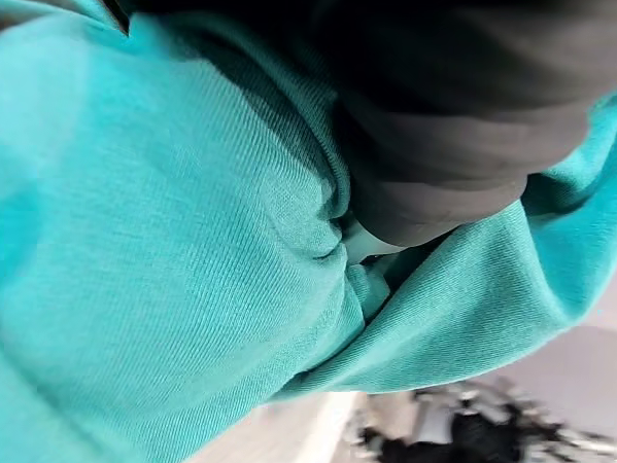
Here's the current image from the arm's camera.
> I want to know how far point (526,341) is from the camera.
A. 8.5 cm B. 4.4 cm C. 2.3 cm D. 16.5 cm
A.
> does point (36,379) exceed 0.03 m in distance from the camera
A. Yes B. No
A.
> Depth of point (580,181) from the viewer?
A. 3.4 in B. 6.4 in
A.
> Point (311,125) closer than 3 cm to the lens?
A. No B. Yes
A.
